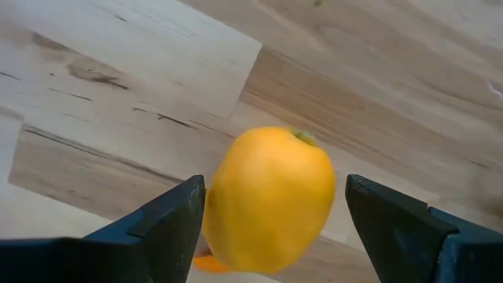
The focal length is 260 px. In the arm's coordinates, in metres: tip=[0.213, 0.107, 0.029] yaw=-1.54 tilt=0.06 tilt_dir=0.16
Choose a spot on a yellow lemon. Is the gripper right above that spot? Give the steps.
Yellow lemon: at (271, 197)
Going straight down, the gripper lands at: (281, 185)
Offset right in the image ~ -0.005 m
Offset up in the image ~ 0.000 m
Image right, in the arm's axes = (cos(yaw), sin(yaw)) = (cos(-1.54), sin(-1.54)) = (0.031, -1.000)
Image up, in the arm's axes = (-sin(yaw), cos(yaw)) = (1.000, 0.031)
Move = offset right * image right + offset up * image up = -0.005 * (0.031, -1.000) + 0.000 * (1.000, 0.031) = (0.000, 0.005) m
Goal = tip + move = (0.213, 0.107) + (0.000, 0.005) = (0.213, 0.112) m
Distance to move = sqrt(0.000**2 + 0.005**2) = 0.005 m
Lined up (within 0.02 m)? 0.005 < 0.02, so yes
